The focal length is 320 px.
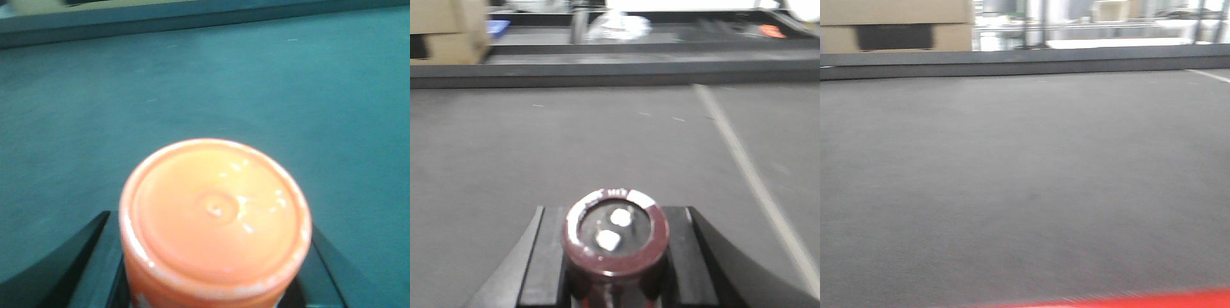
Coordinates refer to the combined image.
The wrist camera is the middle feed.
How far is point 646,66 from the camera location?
0.981 m

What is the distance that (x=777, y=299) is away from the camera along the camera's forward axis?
0.232ft

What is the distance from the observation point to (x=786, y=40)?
119.8 centimetres

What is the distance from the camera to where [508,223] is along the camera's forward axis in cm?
57.2

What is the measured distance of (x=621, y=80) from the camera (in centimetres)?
102.4

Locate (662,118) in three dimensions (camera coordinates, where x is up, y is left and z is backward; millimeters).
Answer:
(69, -131, -867)

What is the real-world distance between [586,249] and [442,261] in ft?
1.722

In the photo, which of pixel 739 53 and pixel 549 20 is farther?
pixel 549 20

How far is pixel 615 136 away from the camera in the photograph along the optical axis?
79.8cm

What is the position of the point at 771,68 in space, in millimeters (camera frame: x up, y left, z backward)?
(230, -483, -984)

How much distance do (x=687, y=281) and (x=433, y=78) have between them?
3.566 feet

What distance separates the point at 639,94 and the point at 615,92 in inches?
3.07

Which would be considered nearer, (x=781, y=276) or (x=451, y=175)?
(x=781, y=276)

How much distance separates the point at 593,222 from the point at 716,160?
2.200 ft

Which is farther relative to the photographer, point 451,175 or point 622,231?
point 451,175

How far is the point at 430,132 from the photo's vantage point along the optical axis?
0.801 m

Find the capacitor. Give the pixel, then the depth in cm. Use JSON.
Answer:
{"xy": [615, 234], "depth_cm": 9.1}

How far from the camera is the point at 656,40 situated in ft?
4.792
